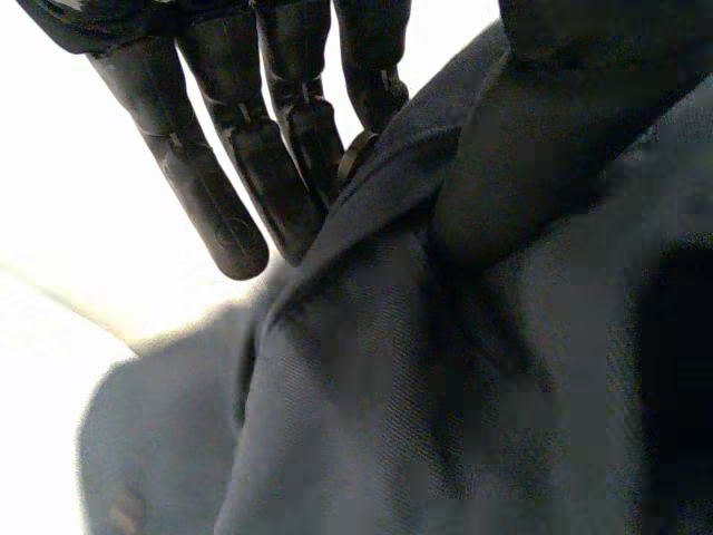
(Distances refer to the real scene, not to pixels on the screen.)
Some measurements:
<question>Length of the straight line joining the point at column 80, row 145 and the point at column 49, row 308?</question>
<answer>around 17 cm</answer>
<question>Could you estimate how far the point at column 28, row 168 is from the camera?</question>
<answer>around 43 cm</answer>
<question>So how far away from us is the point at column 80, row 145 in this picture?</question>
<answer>around 44 cm</answer>
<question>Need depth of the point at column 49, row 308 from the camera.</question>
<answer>around 44 cm</answer>
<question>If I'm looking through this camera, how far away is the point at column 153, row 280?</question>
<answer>around 48 cm</answer>
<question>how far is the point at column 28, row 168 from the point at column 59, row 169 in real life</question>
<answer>around 3 cm</answer>
